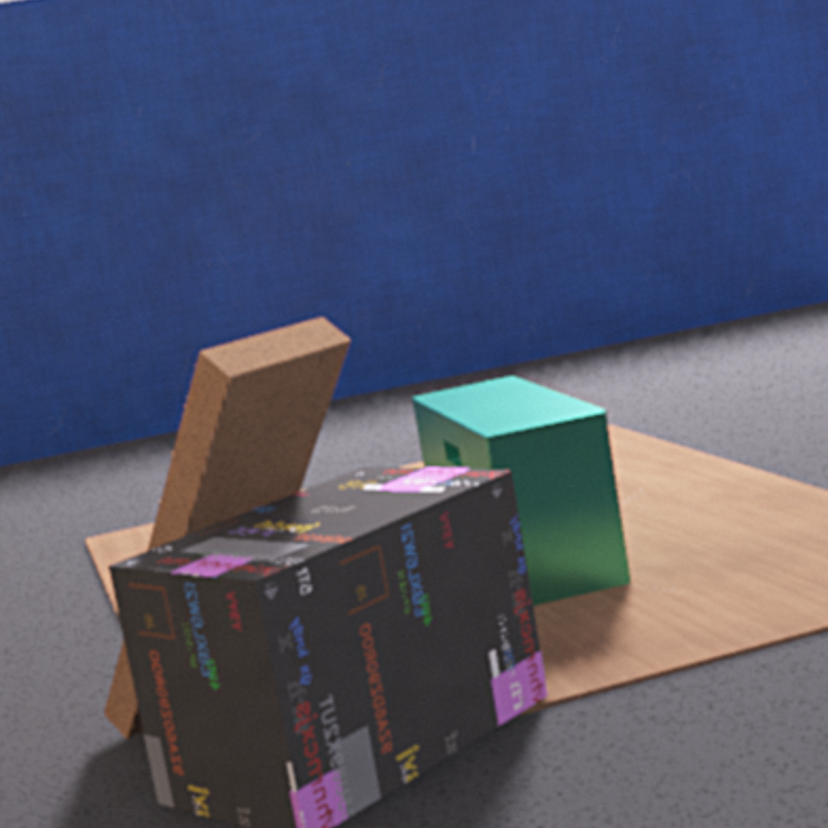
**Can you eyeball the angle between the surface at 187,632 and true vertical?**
0°

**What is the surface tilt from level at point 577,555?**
90°

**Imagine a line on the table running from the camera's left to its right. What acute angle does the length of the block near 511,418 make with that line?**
77°

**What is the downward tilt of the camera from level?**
10°

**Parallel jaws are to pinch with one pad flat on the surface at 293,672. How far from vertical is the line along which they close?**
90°

